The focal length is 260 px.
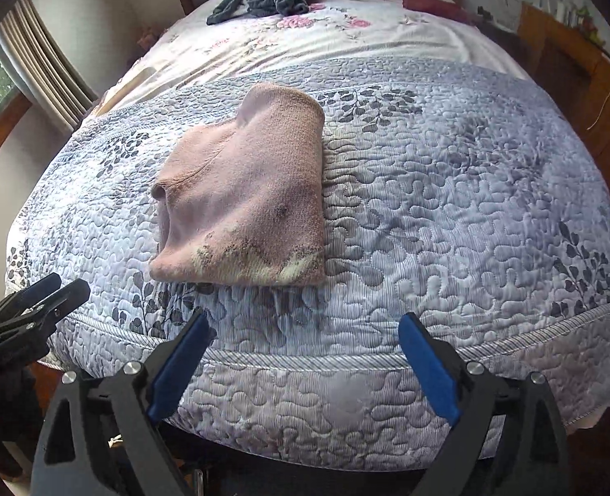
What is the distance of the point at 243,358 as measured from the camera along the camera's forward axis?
0.262 metres

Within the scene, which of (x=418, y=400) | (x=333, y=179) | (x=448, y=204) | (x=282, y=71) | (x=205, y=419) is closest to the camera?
(x=418, y=400)

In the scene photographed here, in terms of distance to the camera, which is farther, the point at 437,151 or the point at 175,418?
the point at 437,151

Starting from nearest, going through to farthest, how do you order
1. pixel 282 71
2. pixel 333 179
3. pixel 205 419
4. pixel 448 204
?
pixel 205 419 → pixel 448 204 → pixel 333 179 → pixel 282 71

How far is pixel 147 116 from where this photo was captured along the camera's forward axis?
21.13 inches

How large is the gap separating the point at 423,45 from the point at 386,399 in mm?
835

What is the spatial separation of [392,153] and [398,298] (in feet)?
0.649

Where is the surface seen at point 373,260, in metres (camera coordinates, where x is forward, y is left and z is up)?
(0.273, -0.075, -0.014)

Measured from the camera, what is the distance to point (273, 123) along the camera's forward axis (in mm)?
294

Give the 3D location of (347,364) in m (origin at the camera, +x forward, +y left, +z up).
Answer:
(0.236, -0.043, -0.119)

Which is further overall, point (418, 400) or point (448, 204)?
point (448, 204)

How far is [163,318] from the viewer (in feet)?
0.955

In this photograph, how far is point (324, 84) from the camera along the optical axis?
0.469 meters

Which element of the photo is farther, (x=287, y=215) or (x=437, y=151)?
(x=437, y=151)

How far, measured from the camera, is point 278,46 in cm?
61.6

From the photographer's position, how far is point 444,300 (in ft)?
0.773

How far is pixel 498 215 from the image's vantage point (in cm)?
25.5

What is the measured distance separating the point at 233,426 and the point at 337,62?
735 millimetres

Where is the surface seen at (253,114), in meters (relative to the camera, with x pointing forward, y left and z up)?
(0.328, 0.075, 0.195)

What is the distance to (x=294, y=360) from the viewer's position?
255mm

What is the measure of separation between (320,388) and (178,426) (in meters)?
0.215

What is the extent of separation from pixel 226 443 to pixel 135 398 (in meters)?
0.277

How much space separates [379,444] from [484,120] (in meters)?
0.517
